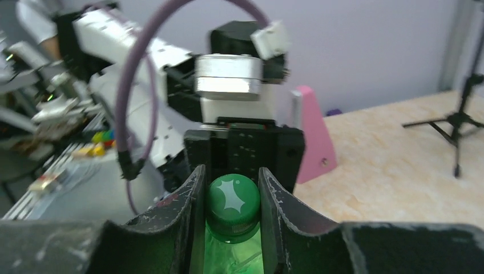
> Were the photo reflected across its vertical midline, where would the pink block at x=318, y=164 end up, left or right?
Left
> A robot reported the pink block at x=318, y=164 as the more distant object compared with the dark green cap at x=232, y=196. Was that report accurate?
Yes
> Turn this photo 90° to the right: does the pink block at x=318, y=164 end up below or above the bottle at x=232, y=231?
Below
